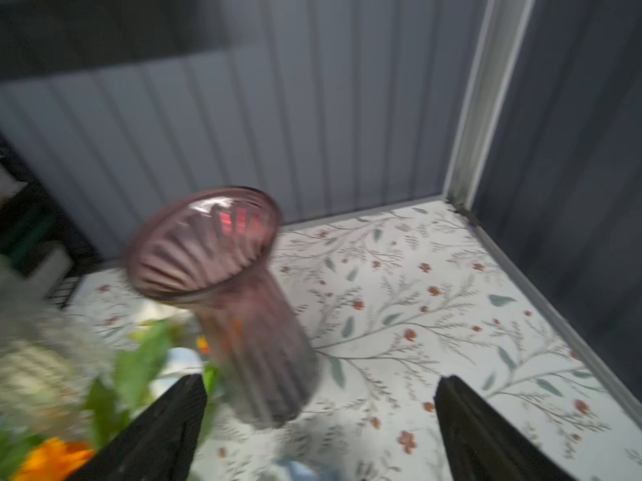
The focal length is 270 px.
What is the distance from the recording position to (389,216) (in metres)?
0.508

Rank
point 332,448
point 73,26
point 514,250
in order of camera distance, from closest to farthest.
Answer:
1. point 332,448
2. point 73,26
3. point 514,250

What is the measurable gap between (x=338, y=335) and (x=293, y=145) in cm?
26.9

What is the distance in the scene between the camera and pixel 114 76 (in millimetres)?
335

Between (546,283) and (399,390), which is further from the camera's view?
(546,283)

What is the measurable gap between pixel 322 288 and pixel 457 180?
1.074 ft

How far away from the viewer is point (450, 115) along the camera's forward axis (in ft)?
1.410

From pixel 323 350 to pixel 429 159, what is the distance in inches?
13.72

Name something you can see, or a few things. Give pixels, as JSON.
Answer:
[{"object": "purple vase", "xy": [240, 317]}]

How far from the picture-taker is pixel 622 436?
0.258 metres

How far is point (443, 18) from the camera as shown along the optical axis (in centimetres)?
34.4

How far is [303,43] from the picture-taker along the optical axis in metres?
0.340

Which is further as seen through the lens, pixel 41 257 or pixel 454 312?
pixel 41 257

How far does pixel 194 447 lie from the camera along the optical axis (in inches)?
2.92

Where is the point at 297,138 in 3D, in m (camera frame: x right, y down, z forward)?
(-0.036, -0.146, 0.412)

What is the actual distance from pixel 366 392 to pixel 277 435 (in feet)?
0.330

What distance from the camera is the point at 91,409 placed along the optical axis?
249mm

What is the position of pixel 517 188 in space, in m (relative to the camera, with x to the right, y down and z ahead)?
(0.276, -0.068, 0.375)
